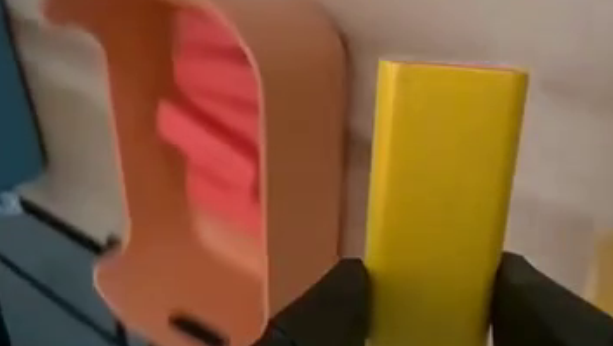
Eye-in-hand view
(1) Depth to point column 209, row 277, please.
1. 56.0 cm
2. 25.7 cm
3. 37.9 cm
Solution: 3
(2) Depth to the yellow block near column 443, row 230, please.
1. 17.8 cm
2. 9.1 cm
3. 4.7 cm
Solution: 2
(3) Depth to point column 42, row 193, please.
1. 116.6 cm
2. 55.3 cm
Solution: 2
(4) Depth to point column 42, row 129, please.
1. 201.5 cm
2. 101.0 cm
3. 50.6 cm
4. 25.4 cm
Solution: 3
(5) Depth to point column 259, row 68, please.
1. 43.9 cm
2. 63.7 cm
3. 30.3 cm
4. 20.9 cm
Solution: 4
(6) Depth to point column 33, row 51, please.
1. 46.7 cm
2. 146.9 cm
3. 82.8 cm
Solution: 1
